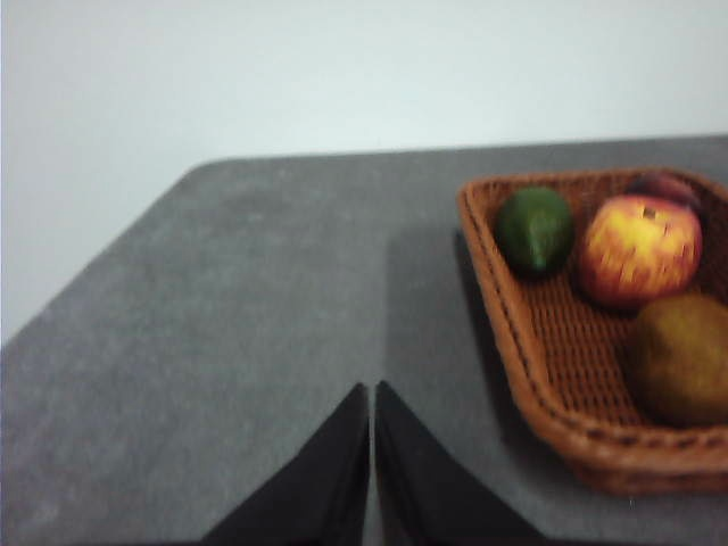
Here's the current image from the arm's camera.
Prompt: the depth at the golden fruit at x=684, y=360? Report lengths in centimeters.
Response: 24.2

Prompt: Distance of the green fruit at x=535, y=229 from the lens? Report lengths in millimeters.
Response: 361

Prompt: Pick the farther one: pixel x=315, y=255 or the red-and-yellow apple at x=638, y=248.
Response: pixel x=315, y=255

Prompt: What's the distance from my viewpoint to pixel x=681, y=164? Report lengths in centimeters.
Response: 60.8

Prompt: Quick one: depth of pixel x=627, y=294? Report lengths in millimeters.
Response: 318

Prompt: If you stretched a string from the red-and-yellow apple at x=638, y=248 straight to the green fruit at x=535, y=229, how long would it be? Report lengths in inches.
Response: 2.8

